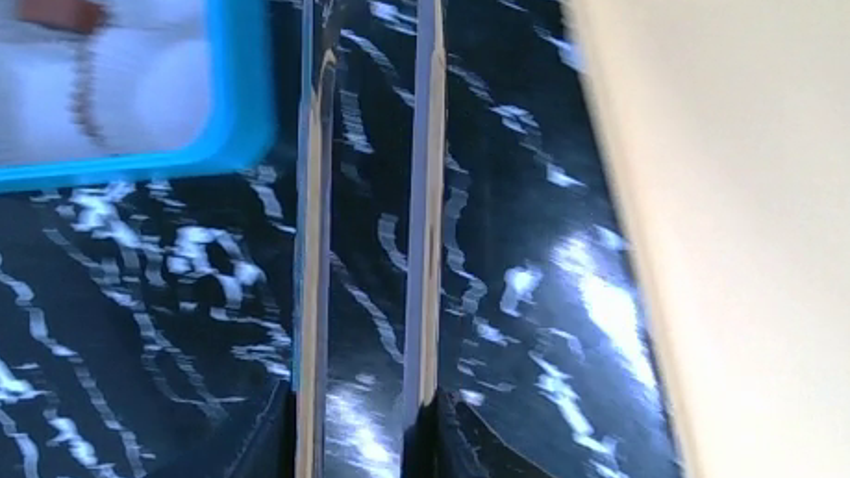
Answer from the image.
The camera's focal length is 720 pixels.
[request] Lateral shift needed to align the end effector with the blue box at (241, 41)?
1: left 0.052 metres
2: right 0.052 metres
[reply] 1
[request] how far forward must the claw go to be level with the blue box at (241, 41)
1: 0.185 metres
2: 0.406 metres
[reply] 1
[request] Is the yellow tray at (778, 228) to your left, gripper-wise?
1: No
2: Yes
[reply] 1
